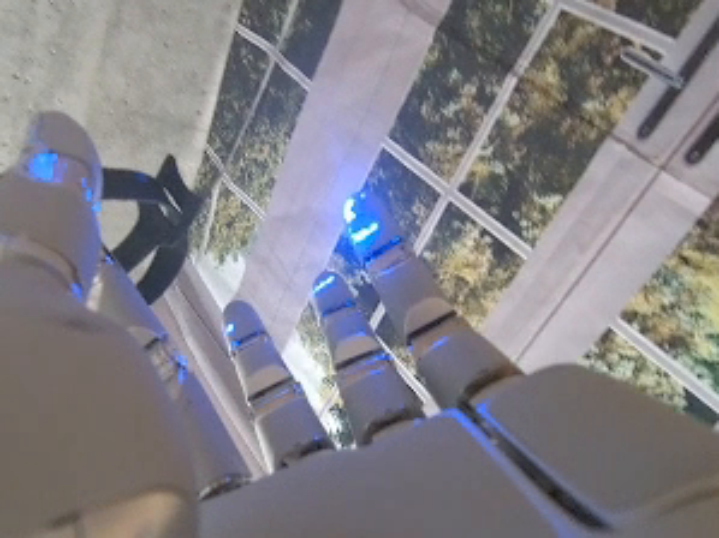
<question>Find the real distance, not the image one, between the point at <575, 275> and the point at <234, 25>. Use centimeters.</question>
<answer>65.4 centimeters</answer>
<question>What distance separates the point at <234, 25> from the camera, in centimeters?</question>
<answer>Its depth is about 89.4 centimeters.</answer>
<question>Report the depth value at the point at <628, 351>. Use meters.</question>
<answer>Depth: 0.518 meters.</answer>
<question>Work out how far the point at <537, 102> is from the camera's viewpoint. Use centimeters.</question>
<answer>About 57.4 centimeters from the camera.</answer>
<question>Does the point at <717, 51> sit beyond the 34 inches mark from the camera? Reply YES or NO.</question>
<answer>NO</answer>
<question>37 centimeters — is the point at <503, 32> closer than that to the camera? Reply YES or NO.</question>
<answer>NO</answer>
